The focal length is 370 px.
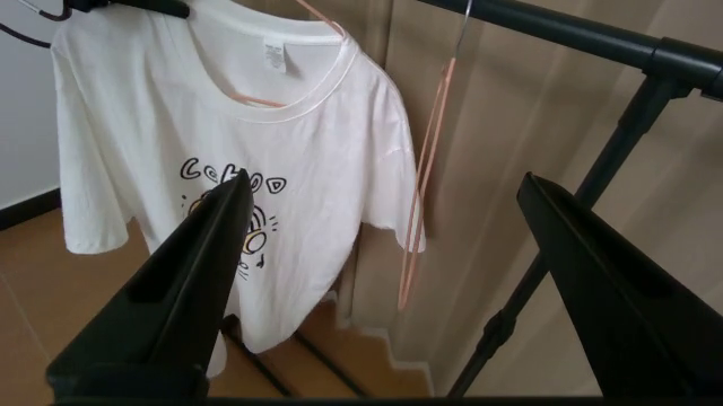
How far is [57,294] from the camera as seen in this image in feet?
4.12

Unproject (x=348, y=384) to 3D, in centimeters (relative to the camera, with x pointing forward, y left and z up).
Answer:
(119.7, 3.6, -59.8)

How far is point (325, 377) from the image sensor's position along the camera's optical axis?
3.956 feet

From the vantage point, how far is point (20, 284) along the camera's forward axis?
4.145 ft

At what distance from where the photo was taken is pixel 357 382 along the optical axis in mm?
1208

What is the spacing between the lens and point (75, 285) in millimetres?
1294

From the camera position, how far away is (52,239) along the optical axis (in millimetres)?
1419

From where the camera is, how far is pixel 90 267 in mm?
1358

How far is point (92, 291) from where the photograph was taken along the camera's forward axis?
4.218ft

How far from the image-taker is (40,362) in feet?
3.58
